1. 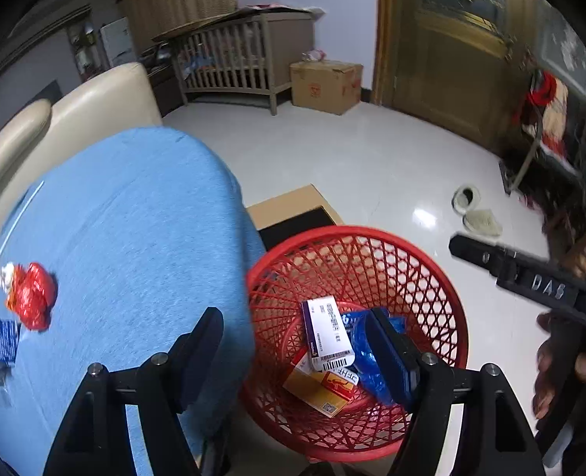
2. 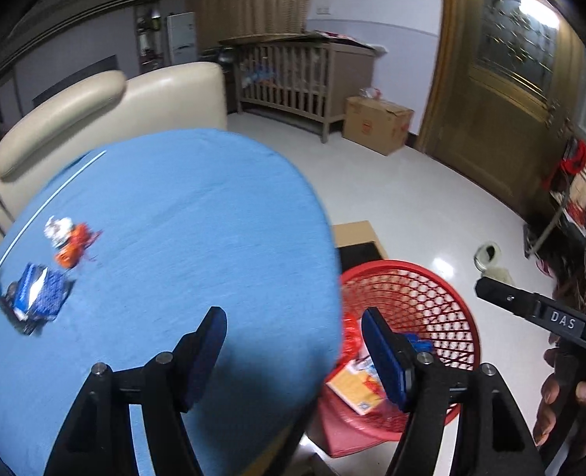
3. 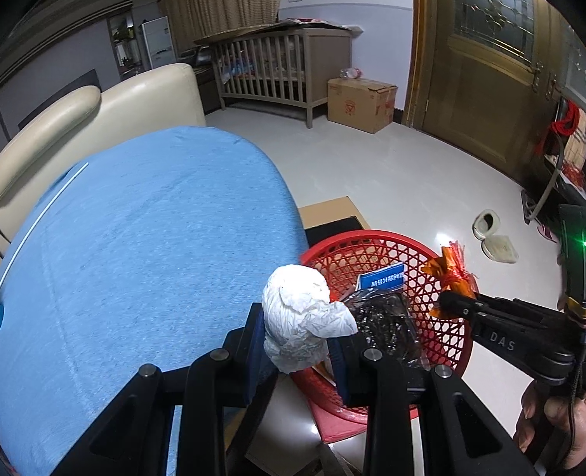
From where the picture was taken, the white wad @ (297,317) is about 3.8 inches away.
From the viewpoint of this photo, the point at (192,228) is 10.6 inches away.
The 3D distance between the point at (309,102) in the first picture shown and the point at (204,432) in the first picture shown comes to 78.9 inches.
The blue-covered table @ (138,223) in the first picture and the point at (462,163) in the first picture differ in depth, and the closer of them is the blue-covered table @ (138,223) in the first picture.
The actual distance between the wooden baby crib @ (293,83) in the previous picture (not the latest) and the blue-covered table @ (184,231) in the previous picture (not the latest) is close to 75.8 inches.
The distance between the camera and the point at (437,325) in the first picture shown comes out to 8.8 inches.
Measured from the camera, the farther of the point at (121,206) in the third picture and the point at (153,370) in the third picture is the point at (121,206) in the third picture.
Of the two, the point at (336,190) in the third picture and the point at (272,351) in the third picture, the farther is the point at (336,190) in the third picture.
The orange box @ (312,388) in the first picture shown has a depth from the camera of 9.0 inches.
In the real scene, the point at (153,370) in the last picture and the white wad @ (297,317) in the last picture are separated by 2.4 inches, point to point.
